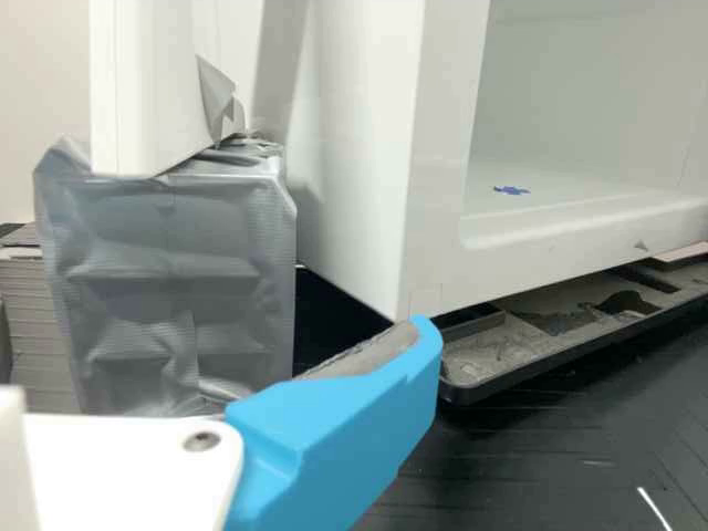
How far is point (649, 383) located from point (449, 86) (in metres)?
0.19

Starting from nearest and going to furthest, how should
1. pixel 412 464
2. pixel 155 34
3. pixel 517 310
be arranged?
pixel 155 34
pixel 412 464
pixel 517 310

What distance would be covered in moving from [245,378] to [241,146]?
104 millimetres

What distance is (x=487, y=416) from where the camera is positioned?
22.6 centimetres

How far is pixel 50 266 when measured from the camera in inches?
7.35

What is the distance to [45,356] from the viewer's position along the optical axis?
0.852ft

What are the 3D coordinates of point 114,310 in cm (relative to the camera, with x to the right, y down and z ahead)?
(-9.8, 1.8, 19.5)

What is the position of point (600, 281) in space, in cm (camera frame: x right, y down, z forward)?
(15.7, 1.1, 31.5)

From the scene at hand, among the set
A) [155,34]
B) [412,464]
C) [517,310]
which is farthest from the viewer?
[517,310]

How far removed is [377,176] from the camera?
0.683 ft

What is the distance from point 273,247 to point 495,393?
12.6 centimetres

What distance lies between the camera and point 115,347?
20.1 cm

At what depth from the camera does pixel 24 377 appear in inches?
9.58

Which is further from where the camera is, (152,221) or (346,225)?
(346,225)

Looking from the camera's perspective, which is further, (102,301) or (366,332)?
(366,332)

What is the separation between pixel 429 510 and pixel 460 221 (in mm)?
125

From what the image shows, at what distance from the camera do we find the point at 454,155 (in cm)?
20.1

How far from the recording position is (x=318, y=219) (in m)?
0.26

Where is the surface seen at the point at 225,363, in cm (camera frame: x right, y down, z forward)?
(-5.8, 4.3, 20.9)

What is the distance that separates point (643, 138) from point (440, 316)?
23.5cm

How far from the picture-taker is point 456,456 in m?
0.21

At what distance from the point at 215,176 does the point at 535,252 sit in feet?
0.54

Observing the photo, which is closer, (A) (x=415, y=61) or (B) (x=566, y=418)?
(A) (x=415, y=61)
